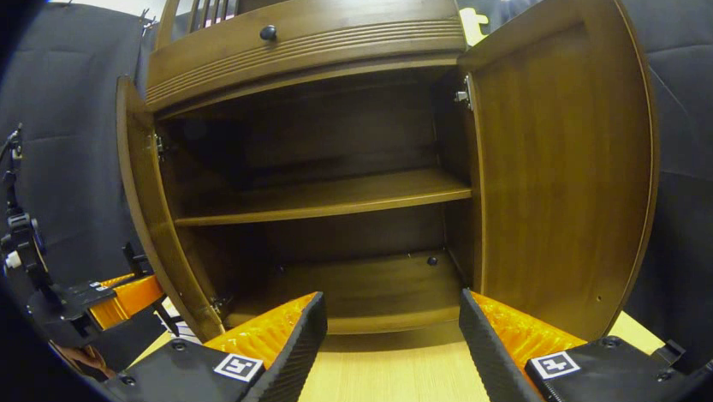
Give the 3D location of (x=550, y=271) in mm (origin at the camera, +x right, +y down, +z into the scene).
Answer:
(174, 78, 197)

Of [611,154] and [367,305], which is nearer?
[611,154]

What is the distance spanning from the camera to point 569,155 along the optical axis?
153mm

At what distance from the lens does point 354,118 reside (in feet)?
2.299

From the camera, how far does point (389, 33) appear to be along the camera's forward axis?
0.315 m

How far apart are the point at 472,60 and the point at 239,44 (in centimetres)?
35.1

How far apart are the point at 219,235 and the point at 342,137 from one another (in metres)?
0.431

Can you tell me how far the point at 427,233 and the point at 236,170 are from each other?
0.588 meters

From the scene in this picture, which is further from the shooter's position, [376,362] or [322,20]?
[376,362]

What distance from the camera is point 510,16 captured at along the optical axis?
33.57 inches

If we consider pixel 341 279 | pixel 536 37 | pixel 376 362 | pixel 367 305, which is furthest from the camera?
pixel 341 279

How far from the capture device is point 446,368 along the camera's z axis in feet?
1.356

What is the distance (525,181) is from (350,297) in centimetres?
52.8

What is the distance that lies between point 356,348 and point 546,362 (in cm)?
56.4

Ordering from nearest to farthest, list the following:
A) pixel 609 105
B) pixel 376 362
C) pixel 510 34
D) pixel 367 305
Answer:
pixel 609 105
pixel 510 34
pixel 376 362
pixel 367 305

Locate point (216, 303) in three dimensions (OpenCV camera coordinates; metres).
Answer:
(-0.324, 0.264, 0.524)

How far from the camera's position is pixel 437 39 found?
31.0cm

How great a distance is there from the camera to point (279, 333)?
107 millimetres

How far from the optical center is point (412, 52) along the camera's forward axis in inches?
12.74

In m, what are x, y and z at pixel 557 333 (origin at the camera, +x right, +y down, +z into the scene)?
(0.080, 0.065, 0.078)

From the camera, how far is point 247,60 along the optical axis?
1.126 feet

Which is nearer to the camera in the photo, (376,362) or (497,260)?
(497,260)

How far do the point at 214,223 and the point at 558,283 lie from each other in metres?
0.494
